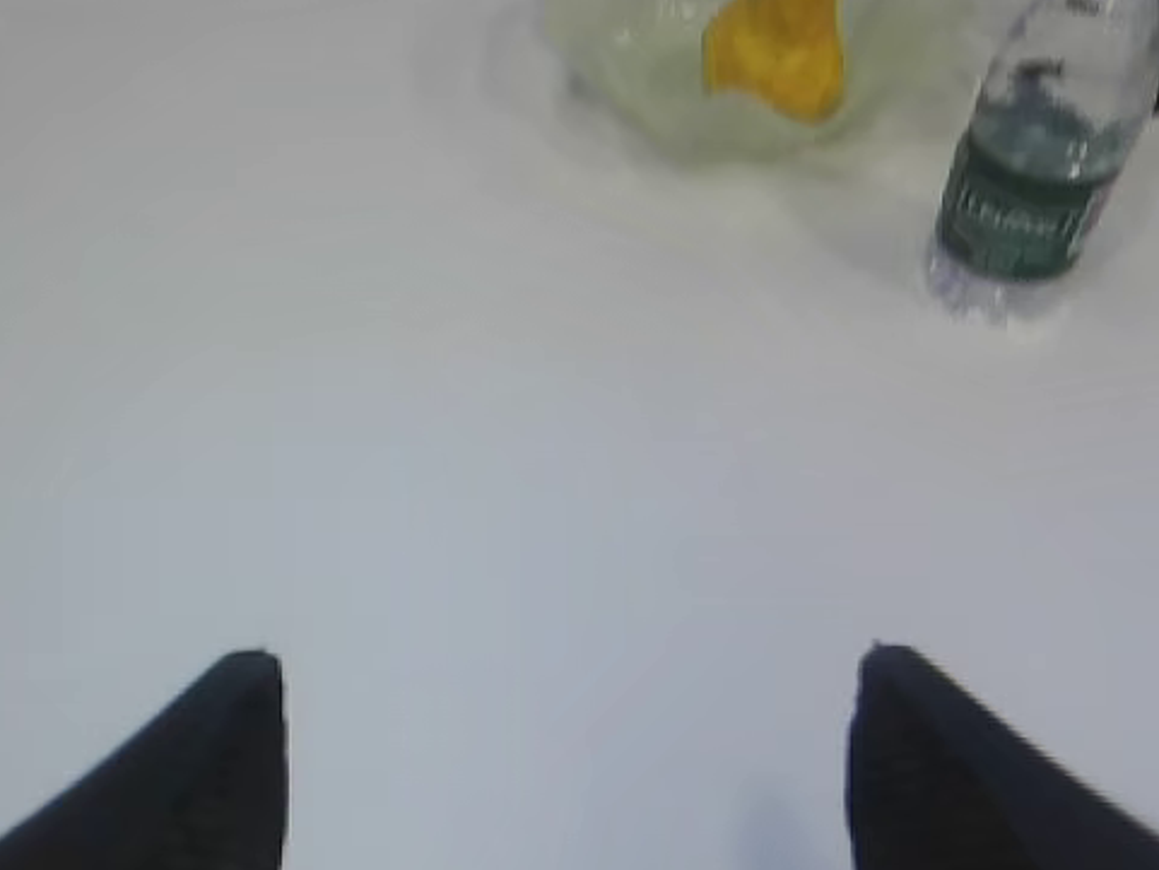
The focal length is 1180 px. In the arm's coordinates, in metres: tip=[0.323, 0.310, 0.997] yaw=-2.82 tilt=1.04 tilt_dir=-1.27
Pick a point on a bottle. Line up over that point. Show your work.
Bottle: at (1039, 148)
Going straight down, the gripper lands: below the image
Offset right in the image ≈ 0.182 m
Offset up in the image ≈ 0.303 m
Image right, in the arm's axes = (cos(yaw), sin(yaw)) = (cos(-2.82), sin(-2.82)) = (-0.949, -0.316)
Image up, in the arm's axes = (-sin(yaw), cos(yaw)) = (0.316, -0.949)
Move = offset right × image right + offset up × image up = 0.182 × (-0.949, -0.316) + 0.303 × (0.316, -0.949) = (-0.077, -0.345) m
New position = tip + move = (0.323, 0.310) + (-0.077, -0.345) = (0.246, -0.035) m
Length of the move = √((-0.077)² + (-0.345)²) = 0.353 m
Lined up before moving (within 0.02 m)? 0.353 ≥ 0.02, so no
